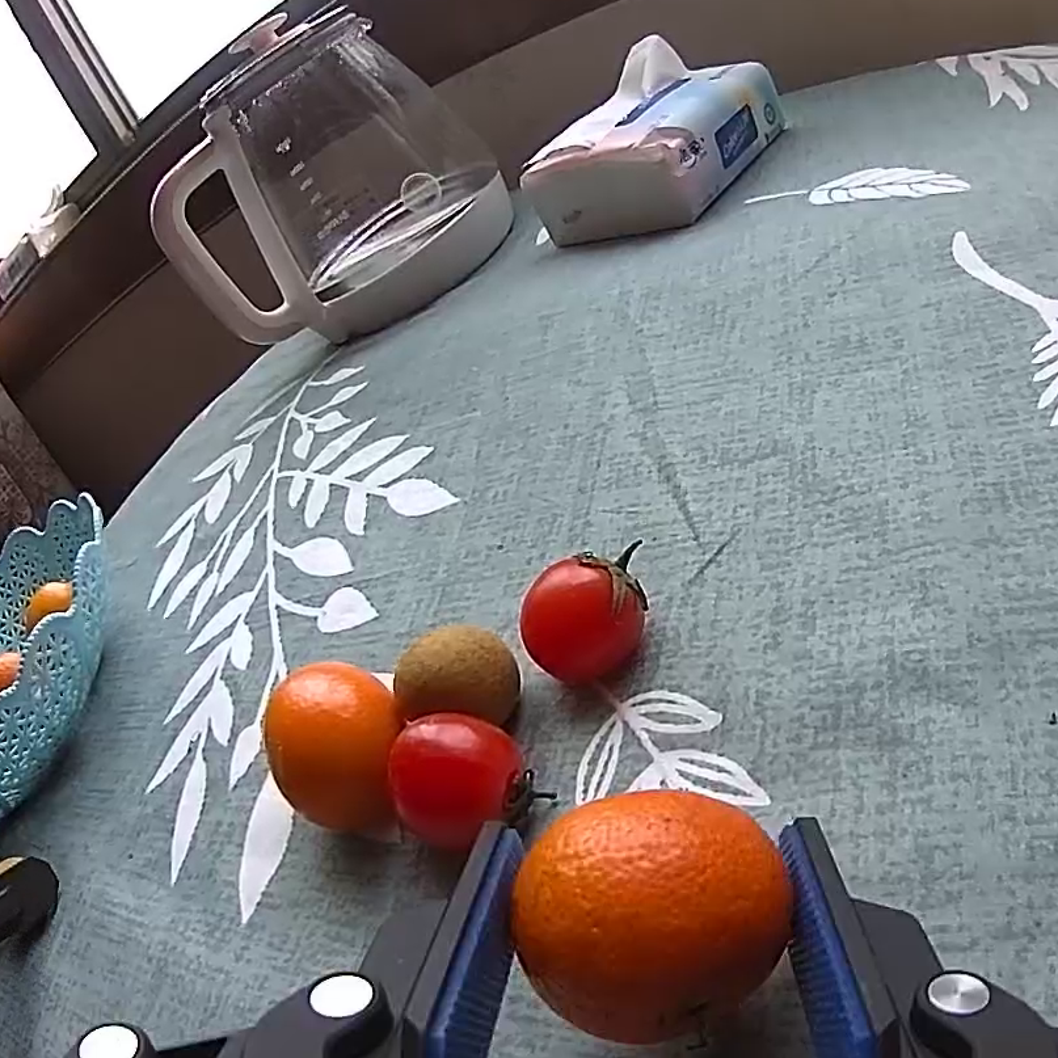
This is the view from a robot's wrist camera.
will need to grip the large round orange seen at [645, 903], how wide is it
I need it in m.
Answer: approx. 0.04 m
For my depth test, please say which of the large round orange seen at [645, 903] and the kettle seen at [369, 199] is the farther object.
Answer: the kettle
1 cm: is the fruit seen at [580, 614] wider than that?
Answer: yep
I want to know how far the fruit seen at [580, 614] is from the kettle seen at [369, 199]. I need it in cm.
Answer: approx. 38 cm
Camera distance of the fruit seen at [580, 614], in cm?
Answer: approx. 17 cm
